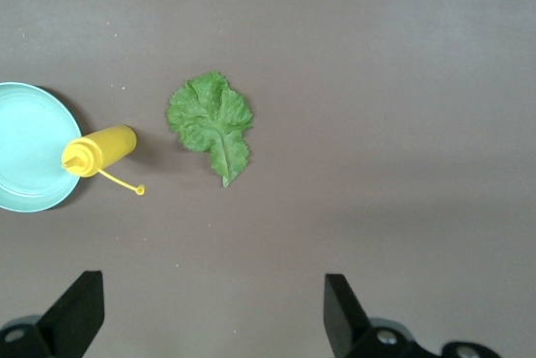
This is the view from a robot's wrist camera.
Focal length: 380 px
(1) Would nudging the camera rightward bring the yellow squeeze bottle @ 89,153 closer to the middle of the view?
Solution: No.
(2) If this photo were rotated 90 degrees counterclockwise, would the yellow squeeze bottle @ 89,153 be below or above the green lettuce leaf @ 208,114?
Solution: Below.
